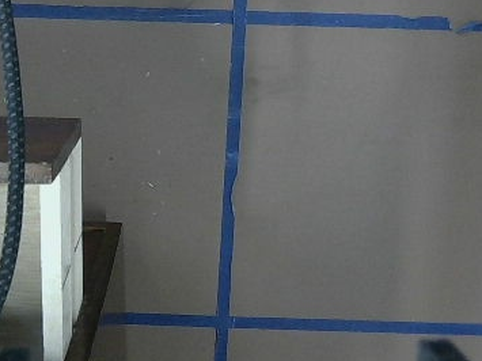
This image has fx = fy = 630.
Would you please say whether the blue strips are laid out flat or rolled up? The blue strips are laid out flat.
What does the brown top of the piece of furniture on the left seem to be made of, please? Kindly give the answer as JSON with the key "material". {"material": "wood"}
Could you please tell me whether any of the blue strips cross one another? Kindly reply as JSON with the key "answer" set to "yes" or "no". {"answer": "yes"}
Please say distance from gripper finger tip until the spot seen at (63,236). 6.5 inches, roughly.
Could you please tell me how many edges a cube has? 12 edges
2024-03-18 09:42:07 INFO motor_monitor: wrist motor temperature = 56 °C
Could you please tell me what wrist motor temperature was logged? 56 °C
